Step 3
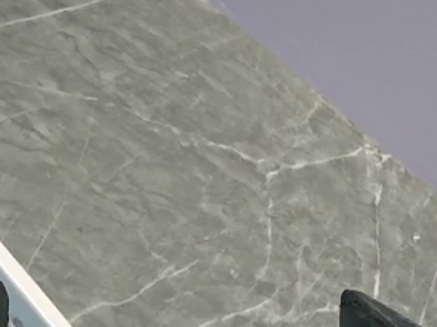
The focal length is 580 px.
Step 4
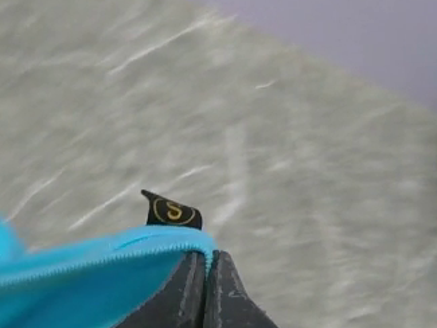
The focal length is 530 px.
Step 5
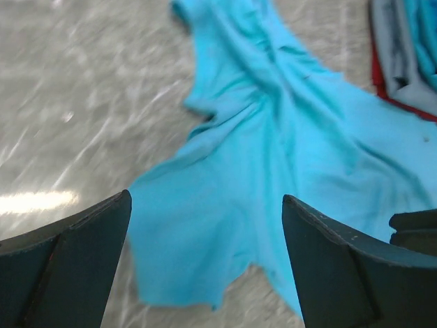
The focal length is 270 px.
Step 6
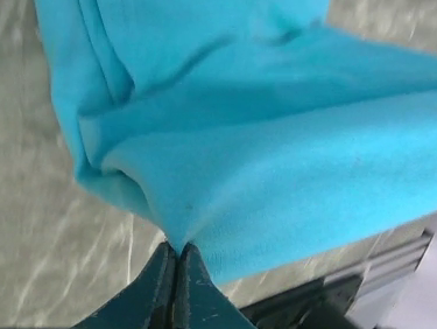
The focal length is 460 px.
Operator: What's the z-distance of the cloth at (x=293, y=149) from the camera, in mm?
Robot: The depth of the cloth at (x=293, y=149) is 170 mm.
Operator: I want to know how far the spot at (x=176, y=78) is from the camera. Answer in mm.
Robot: The spot at (x=176, y=78) appears at a camera distance of 257 mm.
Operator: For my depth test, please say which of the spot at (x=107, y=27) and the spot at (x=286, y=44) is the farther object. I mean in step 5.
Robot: Ranking the spot at (x=107, y=27) and the spot at (x=286, y=44) by depth, the farther comes out as the spot at (x=286, y=44).
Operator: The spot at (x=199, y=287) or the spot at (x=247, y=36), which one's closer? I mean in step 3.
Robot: Comparing the spot at (x=247, y=36) with the spot at (x=199, y=287), the nearer to the camera is the spot at (x=199, y=287).
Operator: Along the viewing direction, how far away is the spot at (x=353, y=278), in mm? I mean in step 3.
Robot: The range from the camera to the spot at (x=353, y=278) is 525 mm.
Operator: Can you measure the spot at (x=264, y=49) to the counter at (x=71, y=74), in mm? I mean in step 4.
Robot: Between the spot at (x=264, y=49) and the counter at (x=71, y=74), the distance is 262 mm.
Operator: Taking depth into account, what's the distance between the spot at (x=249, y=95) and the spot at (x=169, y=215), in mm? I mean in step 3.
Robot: The real-world distance between the spot at (x=249, y=95) and the spot at (x=169, y=215) is approximately 182 mm.
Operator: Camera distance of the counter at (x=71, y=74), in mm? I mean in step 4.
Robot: From where the picture was taken, the counter at (x=71, y=74) is about 520 mm away.
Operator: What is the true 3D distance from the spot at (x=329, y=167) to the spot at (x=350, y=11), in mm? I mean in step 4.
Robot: A string stretched from the spot at (x=329, y=167) to the spot at (x=350, y=11) would measure 202 mm.
